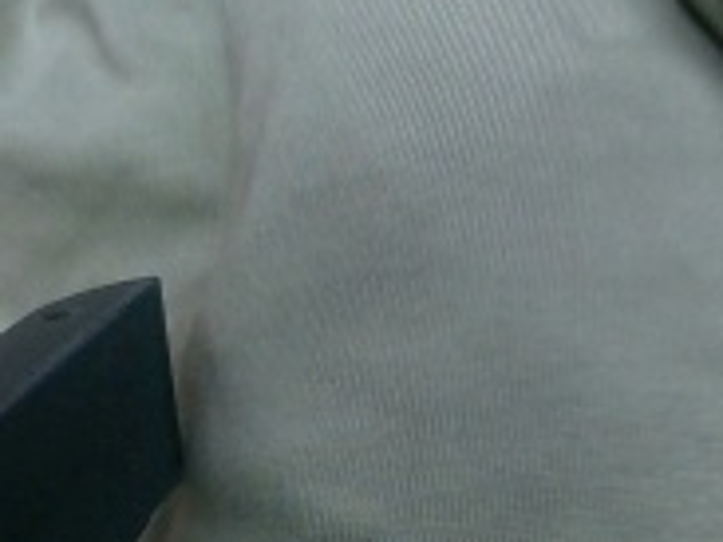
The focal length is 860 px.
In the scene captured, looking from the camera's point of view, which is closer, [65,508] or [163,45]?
[65,508]

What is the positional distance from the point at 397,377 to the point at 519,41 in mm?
41

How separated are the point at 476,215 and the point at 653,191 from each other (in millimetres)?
21

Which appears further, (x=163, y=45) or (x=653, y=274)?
(x=163, y=45)

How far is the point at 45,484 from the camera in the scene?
7.4 cm

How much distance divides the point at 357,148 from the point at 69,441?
43 millimetres

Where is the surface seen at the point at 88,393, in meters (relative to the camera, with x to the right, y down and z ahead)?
(-0.023, 0.010, 0.079)

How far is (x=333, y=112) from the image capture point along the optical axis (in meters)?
0.102

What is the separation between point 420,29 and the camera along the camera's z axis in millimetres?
102

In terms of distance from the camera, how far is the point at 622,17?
10.1 cm

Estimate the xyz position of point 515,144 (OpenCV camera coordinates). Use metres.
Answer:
(0.017, -0.014, 0.095)

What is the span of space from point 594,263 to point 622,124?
0.018 meters

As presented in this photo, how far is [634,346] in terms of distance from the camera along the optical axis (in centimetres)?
8.8

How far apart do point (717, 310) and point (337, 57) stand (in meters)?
0.053

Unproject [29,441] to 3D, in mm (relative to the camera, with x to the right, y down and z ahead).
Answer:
(-25, 13, 72)

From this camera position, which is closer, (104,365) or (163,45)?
(104,365)

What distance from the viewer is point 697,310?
89 millimetres

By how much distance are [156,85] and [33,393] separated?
1.99 inches

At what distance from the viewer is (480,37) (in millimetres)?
100

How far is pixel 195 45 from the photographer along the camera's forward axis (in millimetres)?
110

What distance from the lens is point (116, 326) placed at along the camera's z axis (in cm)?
8.4
